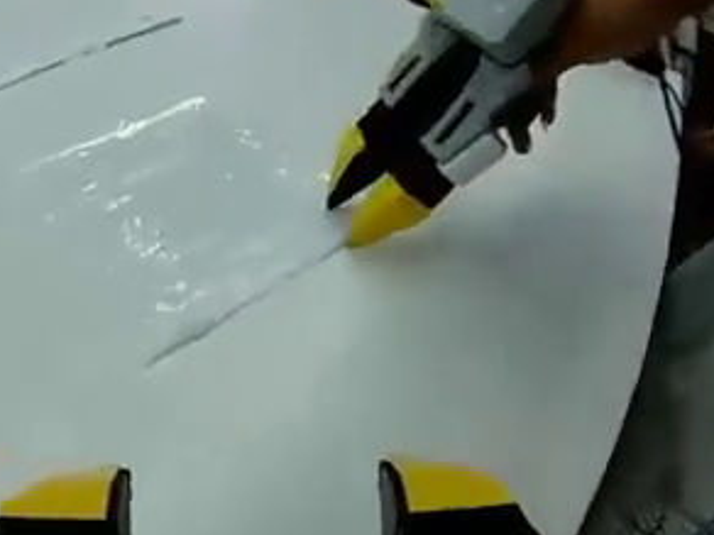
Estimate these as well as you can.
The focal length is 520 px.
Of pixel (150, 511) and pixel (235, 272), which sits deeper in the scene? Pixel (235, 272)
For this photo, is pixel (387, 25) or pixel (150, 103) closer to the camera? Pixel (150, 103)
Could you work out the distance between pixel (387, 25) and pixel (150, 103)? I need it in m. 0.342 m
